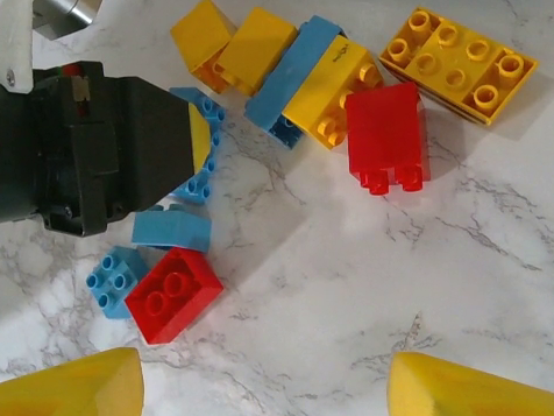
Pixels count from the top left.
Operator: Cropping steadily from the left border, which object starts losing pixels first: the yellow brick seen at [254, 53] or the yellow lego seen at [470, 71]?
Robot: The yellow brick
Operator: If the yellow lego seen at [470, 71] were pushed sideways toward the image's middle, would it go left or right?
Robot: Left
